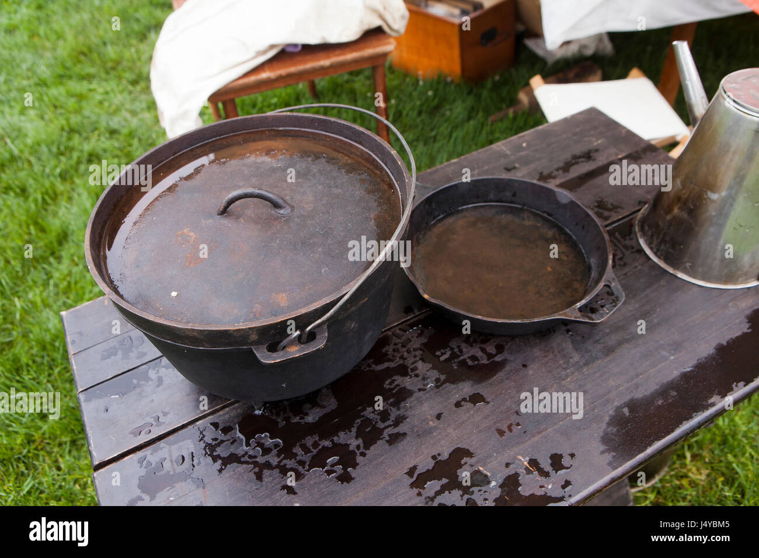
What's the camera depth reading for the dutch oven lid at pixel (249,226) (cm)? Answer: 69.7 centimetres.
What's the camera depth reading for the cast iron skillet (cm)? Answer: 90.8 centimetres.
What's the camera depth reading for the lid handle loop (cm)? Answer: 68.2 centimetres.
